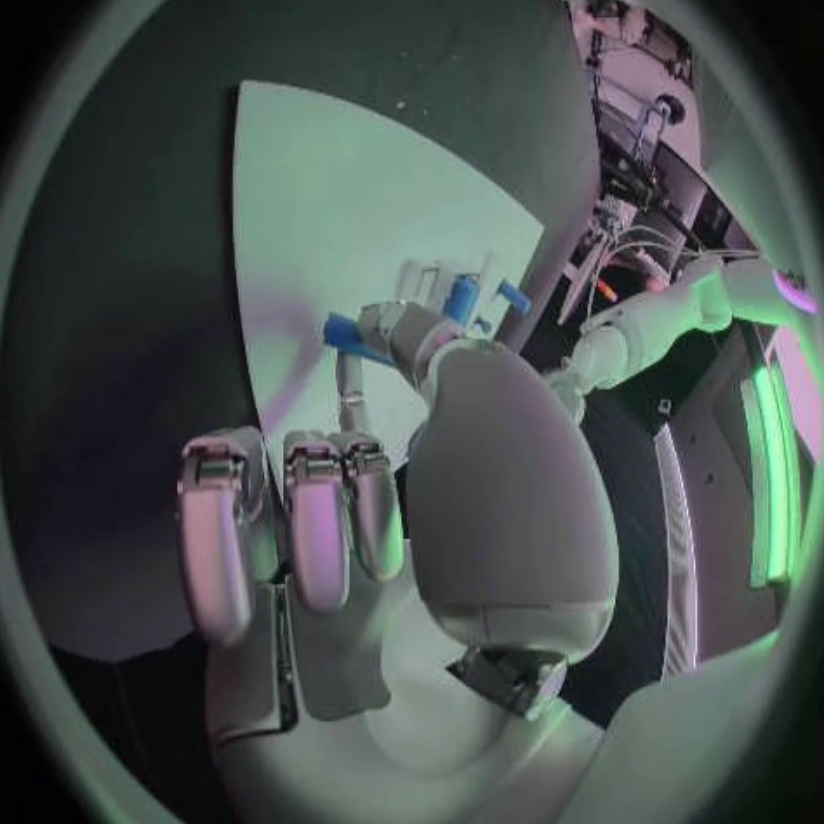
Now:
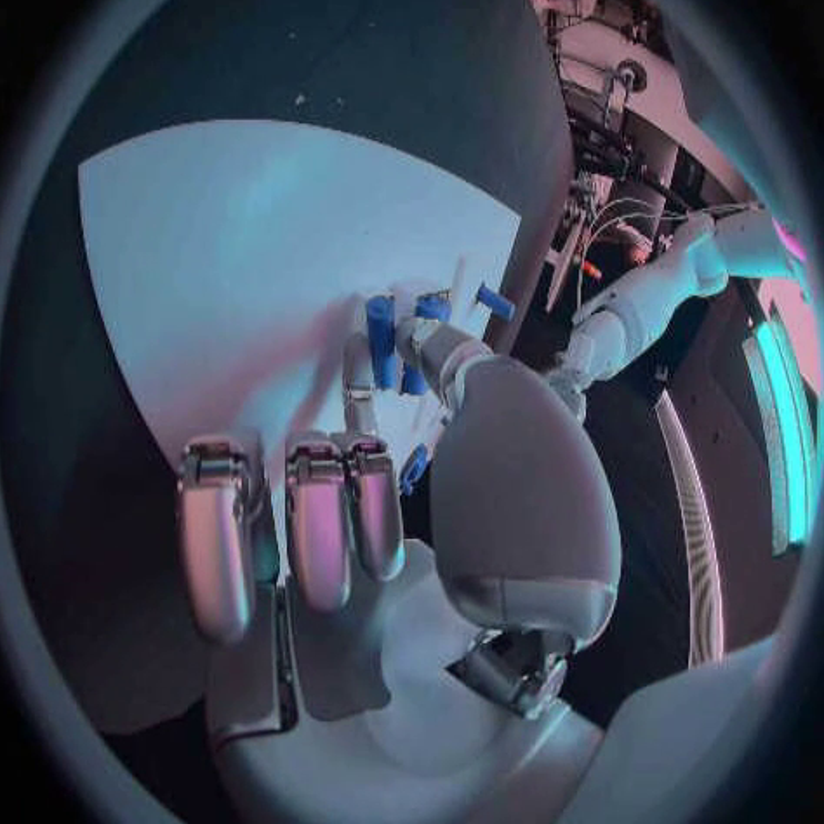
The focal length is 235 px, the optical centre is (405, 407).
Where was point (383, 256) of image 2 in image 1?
[434, 236]
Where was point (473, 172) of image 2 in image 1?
[508, 183]
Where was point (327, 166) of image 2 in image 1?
[409, 158]
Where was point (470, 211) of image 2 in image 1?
[502, 214]
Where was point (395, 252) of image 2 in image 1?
[442, 235]
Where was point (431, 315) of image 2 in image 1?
[465, 290]
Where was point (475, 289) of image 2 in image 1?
[498, 281]
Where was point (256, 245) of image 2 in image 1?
[354, 202]
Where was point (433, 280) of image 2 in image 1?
[466, 265]
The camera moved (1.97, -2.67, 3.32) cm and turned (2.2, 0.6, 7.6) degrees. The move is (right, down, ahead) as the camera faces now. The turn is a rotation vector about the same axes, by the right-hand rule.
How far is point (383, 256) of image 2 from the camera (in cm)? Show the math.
In image 1: (434, 236)
Lens distortion: too large to triangulate
Depth ≈ 12.9 cm
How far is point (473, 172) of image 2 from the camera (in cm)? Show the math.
In image 1: (508, 183)
Lens distortion: too large to triangulate
Depth ≈ 15.2 cm
